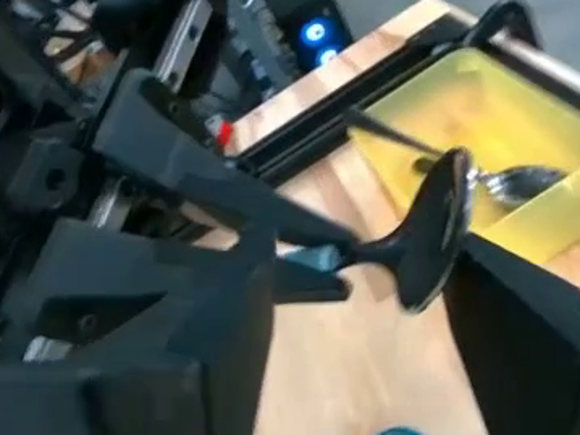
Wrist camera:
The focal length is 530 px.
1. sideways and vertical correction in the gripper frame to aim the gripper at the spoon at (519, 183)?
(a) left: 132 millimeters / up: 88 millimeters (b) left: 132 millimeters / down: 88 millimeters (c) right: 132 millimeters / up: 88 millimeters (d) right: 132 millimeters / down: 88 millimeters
(d)
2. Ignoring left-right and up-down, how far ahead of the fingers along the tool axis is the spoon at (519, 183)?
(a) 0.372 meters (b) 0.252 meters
(b)
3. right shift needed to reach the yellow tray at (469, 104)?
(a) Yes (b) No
(a)
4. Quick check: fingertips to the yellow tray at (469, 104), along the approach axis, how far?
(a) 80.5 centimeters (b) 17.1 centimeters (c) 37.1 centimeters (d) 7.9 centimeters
(c)
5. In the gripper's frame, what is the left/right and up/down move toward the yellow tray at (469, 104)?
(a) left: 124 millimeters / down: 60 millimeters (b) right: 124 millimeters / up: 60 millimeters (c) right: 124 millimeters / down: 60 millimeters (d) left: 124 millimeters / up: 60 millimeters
(c)
